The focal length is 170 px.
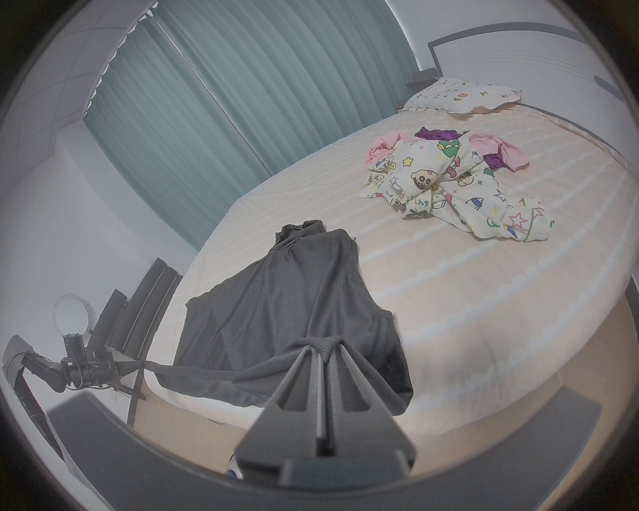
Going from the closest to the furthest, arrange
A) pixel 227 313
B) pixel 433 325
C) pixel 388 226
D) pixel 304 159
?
pixel 433 325 → pixel 388 226 → pixel 227 313 → pixel 304 159

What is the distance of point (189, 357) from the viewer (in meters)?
0.339

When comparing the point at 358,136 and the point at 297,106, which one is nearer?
the point at 358,136

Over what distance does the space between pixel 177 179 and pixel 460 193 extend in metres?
2.414

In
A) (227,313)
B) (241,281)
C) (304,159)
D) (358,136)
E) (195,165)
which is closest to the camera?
(227,313)

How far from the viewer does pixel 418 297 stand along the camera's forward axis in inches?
8.45

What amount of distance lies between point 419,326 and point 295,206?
0.551m

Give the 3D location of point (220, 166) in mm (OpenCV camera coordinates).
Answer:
(-1017, -920, 1513)

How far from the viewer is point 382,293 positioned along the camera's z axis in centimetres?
24.8

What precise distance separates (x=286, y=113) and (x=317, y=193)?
1.196 m

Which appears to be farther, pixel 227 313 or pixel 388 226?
pixel 227 313

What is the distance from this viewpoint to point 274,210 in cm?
69.8

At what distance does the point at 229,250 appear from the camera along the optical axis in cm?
66.0

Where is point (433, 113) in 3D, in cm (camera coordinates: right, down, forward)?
(59.3, -73.9, 63.1)

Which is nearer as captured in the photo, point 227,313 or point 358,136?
point 227,313

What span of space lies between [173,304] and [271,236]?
23.90 inches

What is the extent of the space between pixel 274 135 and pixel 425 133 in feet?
4.572

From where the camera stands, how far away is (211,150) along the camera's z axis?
4.535 feet

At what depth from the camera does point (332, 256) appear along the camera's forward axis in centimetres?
31.9

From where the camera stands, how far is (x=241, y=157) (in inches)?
57.62

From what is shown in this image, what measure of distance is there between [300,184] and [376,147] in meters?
0.408

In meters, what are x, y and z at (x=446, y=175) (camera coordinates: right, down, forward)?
(0.234, -0.147, 0.255)

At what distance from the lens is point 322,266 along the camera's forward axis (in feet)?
1.069
